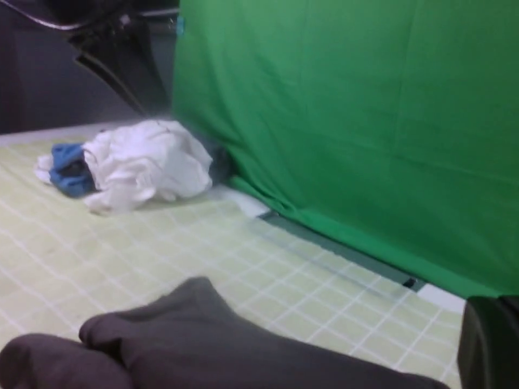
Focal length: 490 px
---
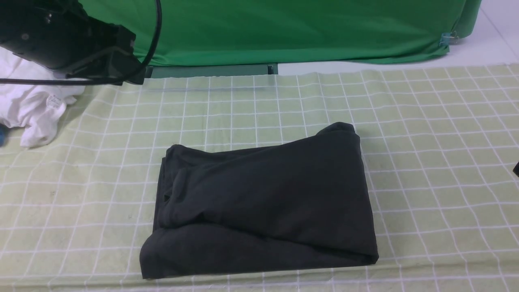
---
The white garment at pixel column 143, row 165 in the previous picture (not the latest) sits 77.1 centimeters from the camera.
